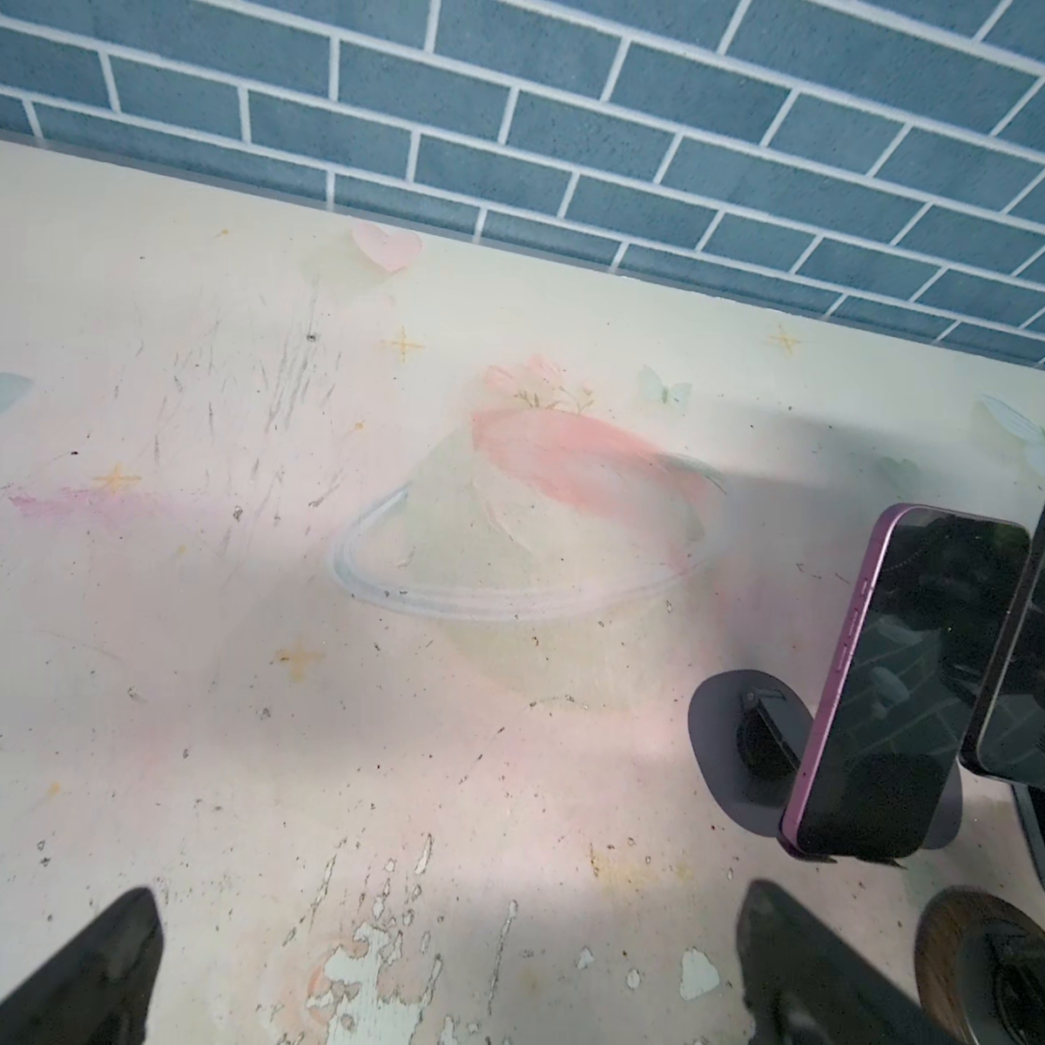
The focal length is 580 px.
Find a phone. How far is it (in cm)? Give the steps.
Location: (947, 560)
Edge pixels: (846, 854), (959, 513)
Apparent size = √((959 − 846)² + (854 − 513)²) = 359 px
Real size ≈ 14.4 cm
Depth = focal length × real size ÷ apparent size = 580 × 14.4 ÷ 359 = 23.3 cm
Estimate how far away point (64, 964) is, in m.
0.077
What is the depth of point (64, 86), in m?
0.424
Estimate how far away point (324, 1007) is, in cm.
23.6
